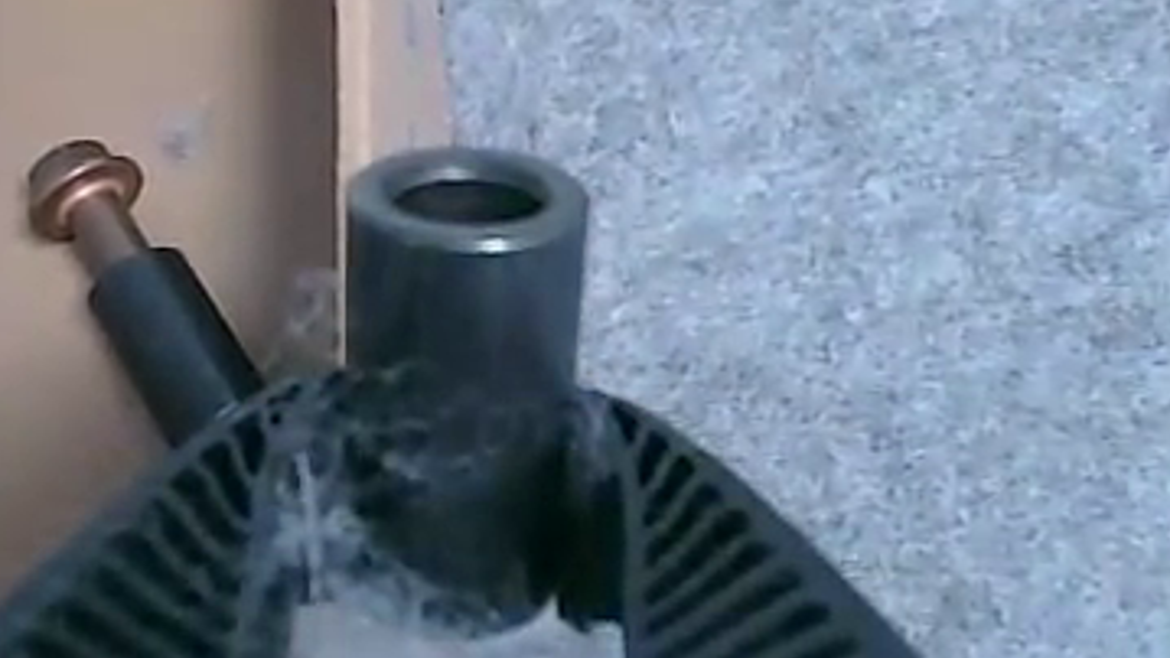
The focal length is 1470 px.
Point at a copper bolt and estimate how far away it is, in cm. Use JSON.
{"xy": [86, 187], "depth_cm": 25.7}
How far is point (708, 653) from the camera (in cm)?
9.4
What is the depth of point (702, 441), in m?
0.234
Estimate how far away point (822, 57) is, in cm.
25.9
